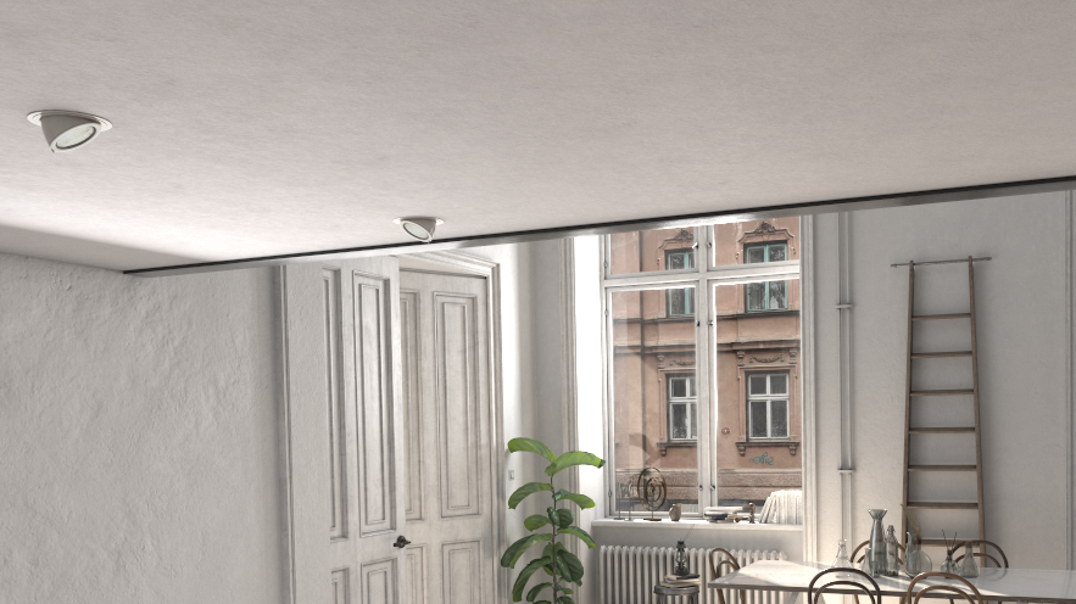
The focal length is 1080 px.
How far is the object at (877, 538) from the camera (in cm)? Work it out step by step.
Opposite edges: (877, 508), (878, 575)
Real size ~ 41.1 cm
Apparent size = sqrt((878 - 877)**2 + (575 - 508)**2) = 67 px
Distance = focal length * real size / apparent size = 1080 * 41.1 / 67 = 662.5 cm
